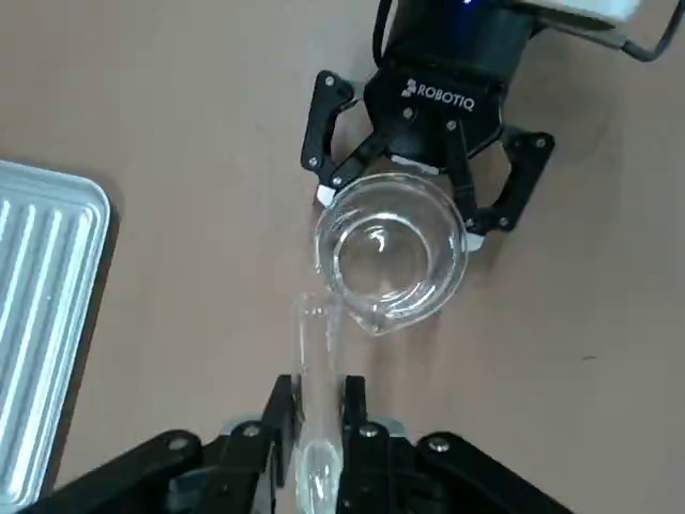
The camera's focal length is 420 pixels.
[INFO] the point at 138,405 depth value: 29.8cm.
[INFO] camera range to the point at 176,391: 29.9cm.
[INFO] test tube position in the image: 319,417
